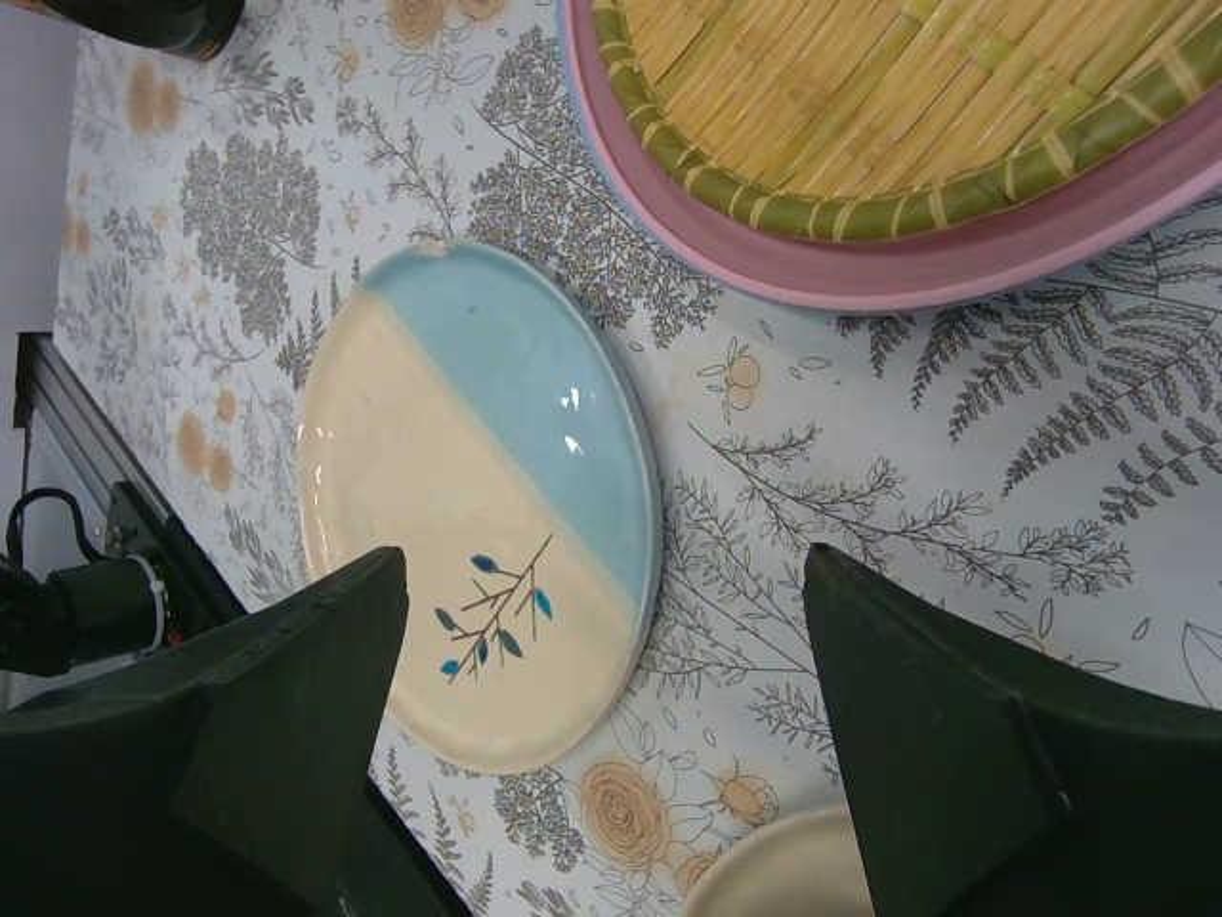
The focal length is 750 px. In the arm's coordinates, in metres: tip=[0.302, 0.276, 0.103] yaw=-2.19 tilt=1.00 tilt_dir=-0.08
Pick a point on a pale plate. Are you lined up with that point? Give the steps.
Pale plate: pixel (799, 868)
Where the gripper would land if lowered vertically: (796, 517)
Offset right in the image ≈ 0.009 m
Offset up in the image ≈ -0.098 m
Image right, in the arm's axes = (cos(yaw), sin(yaw)) = (cos(-2.19), sin(-2.19)) = (-0.580, -0.814)
Image up, in the arm's axes = (-sin(yaw), cos(yaw)) = (0.814, -0.580)
Move = offset right × image right + offset up × image up = 0.009 × (-0.580, -0.814) + (-0.098) × (0.814, -0.580) = (-0.085, 0.050) m
New position = tip + move = (0.302, 0.276) + (-0.085, 0.050) = (0.217, 0.326) m
Distance to move = √((-0.085)² + 0.050²) = 0.099 m
Lined up (within 0.02 m)? 0.099 ≥ 0.02, so no
